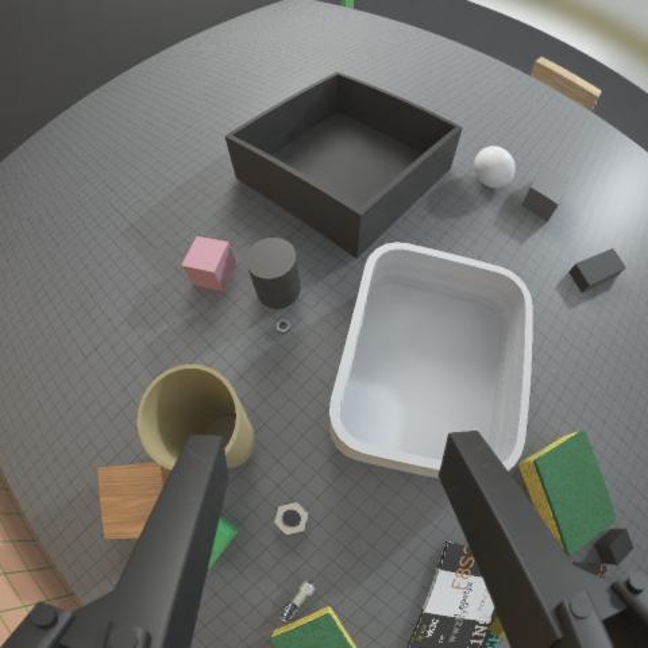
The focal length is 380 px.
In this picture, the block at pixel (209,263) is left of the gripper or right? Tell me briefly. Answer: Should be left.
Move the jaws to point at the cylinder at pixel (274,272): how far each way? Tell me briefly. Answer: Roughly 3.5 cm to the left and 0.7 cm up.
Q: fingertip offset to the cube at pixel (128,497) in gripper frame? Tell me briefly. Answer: Should be 14.9 cm to the left, 14.5 cm down and 12.2 cm forward.
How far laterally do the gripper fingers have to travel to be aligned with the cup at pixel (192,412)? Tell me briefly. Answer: 10.3 cm to the left.
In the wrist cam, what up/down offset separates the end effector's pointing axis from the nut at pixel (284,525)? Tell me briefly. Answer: Approximately 18.4 cm down.
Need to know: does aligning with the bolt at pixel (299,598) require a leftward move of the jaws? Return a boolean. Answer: true
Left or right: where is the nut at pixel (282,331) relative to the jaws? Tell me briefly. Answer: Left, I think.
